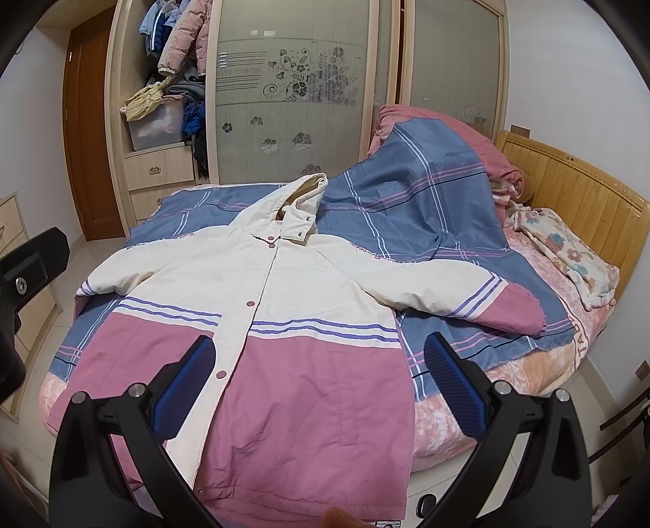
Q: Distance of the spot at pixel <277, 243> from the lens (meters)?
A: 0.574 m
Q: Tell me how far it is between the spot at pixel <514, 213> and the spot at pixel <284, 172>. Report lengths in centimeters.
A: 114.5 cm
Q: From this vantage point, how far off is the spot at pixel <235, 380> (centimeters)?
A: 27.7 cm
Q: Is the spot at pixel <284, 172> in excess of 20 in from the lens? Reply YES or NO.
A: YES
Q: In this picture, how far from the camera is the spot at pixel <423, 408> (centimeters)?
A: 29.3 cm
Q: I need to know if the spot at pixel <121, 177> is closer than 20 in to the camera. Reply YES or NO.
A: NO
